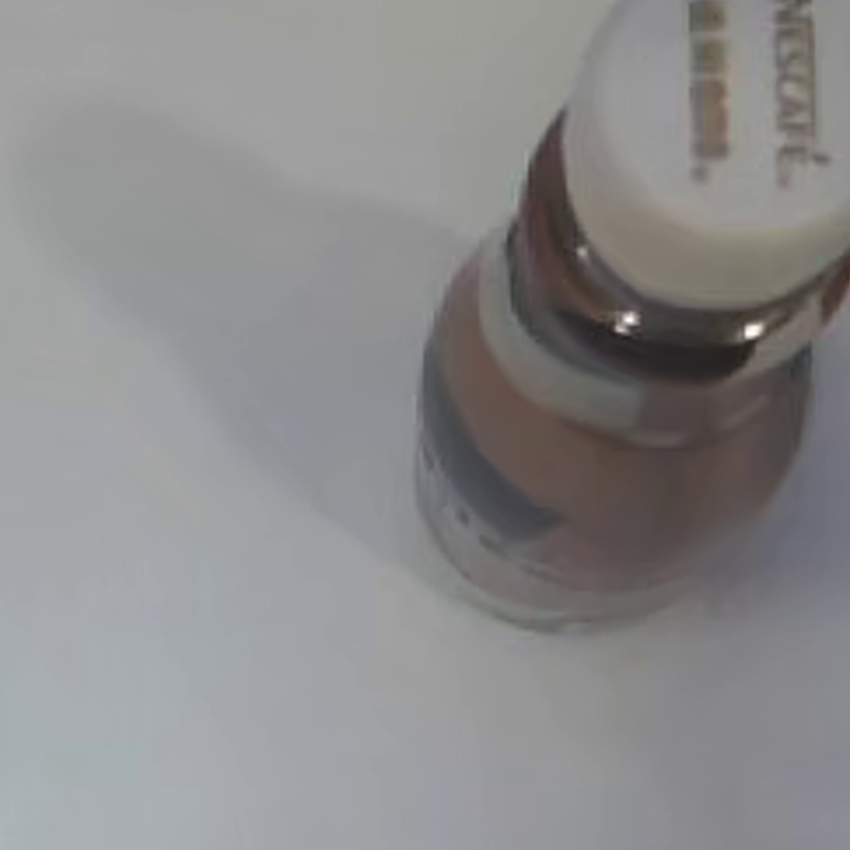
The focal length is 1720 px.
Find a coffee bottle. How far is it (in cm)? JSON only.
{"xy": [645, 313], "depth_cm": 18.4}
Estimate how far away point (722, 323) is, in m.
0.183
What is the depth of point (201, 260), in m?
0.338
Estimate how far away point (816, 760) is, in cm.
32.0
